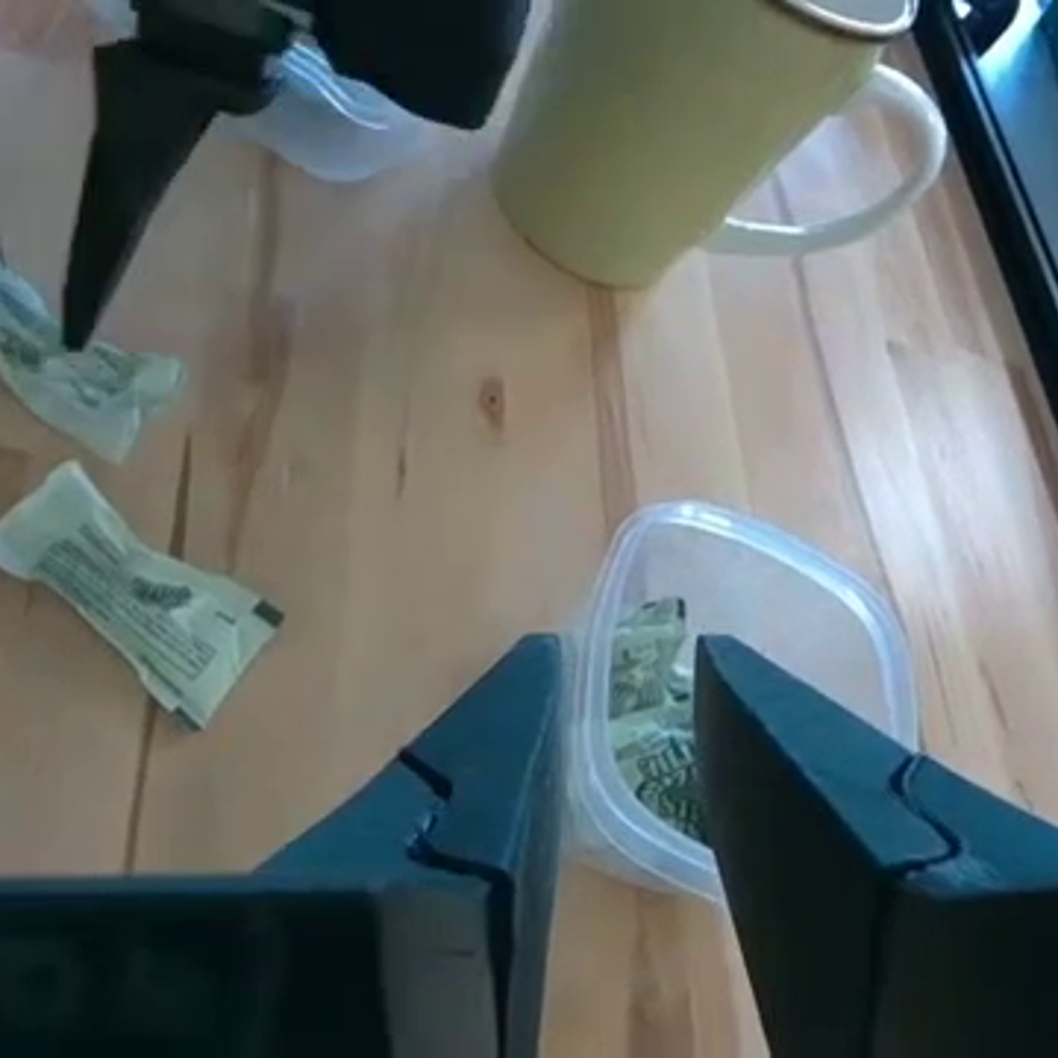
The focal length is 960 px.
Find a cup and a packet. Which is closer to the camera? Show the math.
Cup: pixel (677, 89), depth ≈ 26.1 cm
Packet: pixel (183, 618), depth ≈ 21.1 cm
Comparison: 21.1 < 26.1
Closer to the camera: packet
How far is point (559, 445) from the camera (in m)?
0.292
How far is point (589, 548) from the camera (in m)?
0.279
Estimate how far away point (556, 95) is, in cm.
28.7
